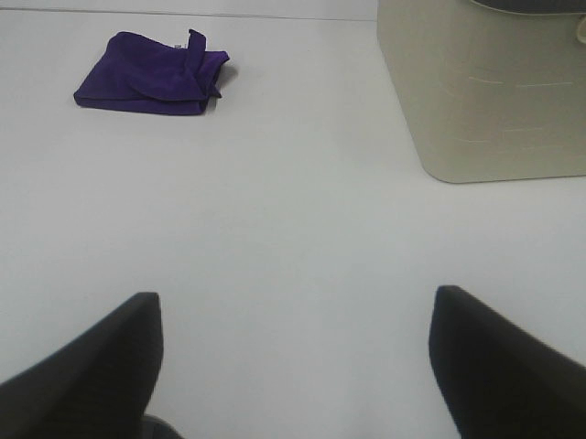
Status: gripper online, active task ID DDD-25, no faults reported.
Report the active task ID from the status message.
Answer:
DDD-25
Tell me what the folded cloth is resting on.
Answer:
The folded cloth is on the white surface.
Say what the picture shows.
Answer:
The picture shows a white tabletop with a folded purple cloth and a tan bin-like object, seen from between dark gripper fingers.
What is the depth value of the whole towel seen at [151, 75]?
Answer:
55.7 centimetres.
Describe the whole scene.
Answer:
A folded dark purple cloth lies near the far edge of a plain white surface. A tan or olive box-like object with a dark opening at the top stands at the upper right. Dark, blurry shapes that look like gripper fingers come in from the bottom corners.
